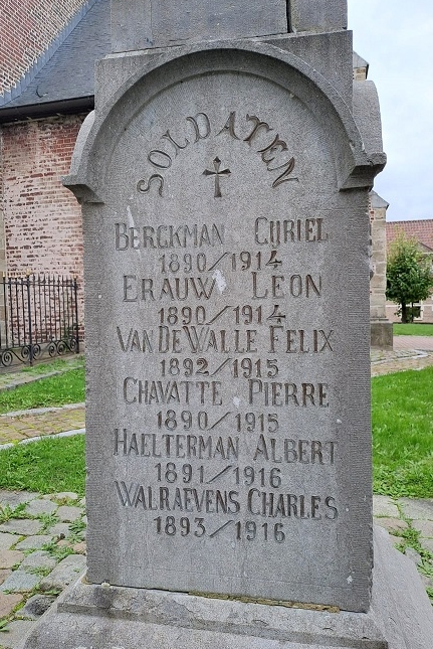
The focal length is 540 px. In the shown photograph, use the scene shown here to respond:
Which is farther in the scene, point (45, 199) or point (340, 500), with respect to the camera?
point (45, 199)

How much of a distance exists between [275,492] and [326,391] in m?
0.45

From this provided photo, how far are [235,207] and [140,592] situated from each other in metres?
1.61

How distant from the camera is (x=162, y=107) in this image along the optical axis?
2152 mm

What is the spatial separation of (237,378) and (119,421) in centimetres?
53

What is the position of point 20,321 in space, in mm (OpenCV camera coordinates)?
(-4688, -73, 12857)

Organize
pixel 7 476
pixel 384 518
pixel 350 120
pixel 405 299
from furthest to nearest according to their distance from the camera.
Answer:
pixel 405 299 > pixel 7 476 > pixel 384 518 > pixel 350 120

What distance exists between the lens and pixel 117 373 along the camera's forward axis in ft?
7.33

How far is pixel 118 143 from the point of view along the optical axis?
219 centimetres

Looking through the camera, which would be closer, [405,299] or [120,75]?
[120,75]

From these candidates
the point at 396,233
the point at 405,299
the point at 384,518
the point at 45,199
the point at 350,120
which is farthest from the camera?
the point at 396,233

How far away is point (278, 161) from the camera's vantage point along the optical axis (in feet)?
6.82

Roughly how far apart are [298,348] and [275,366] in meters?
0.12

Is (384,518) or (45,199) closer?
(384,518)

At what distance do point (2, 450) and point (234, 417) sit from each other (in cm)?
353

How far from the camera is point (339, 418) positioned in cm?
207

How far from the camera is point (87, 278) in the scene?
7.35 feet

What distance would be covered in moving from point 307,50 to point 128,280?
112 centimetres

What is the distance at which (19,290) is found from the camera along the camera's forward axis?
1264 cm

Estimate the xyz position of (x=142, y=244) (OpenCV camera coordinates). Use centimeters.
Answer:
(-30, -33, 220)

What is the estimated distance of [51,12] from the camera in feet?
46.3

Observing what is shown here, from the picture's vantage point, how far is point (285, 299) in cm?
209

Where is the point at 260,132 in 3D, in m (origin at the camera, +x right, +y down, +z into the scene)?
(0.17, -0.75, 2.09)
